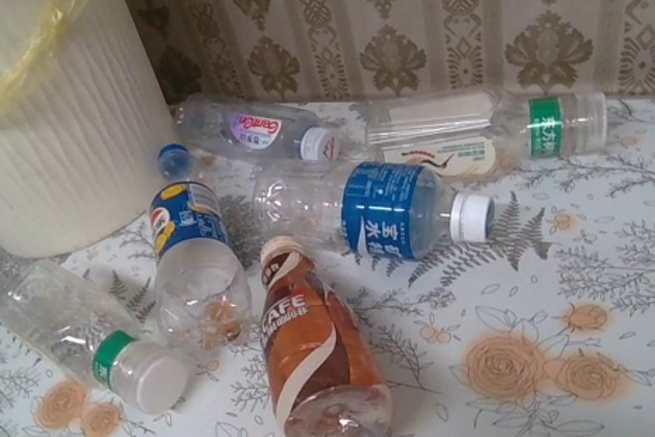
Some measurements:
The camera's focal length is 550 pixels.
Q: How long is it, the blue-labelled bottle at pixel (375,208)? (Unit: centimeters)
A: The object referred to as the blue-labelled bottle at pixel (375,208) is roughly 15.7 cm long.
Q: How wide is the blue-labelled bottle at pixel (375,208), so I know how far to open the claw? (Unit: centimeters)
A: A gripper closing on the blue-labelled bottle at pixel (375,208) needs an opening of about 5.8 cm.
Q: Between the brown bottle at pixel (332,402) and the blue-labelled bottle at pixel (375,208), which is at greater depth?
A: Of the brown bottle at pixel (332,402) and the blue-labelled bottle at pixel (375,208), the camera is farther from the blue-labelled bottle.
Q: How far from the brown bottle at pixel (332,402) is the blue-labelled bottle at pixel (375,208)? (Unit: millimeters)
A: The segment joining the blue-labelled bottle at pixel (375,208) and the brown bottle at pixel (332,402) has a length of 136 mm.
